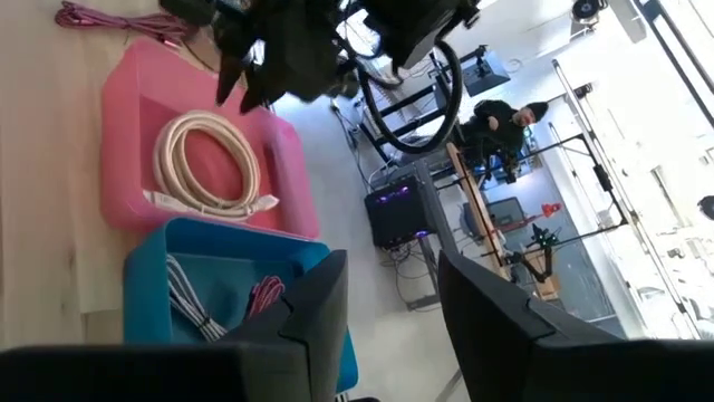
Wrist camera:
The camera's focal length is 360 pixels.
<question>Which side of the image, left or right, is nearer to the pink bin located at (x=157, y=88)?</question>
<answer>left</answer>
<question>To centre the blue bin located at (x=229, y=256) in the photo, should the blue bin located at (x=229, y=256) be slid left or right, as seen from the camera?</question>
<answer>right</answer>
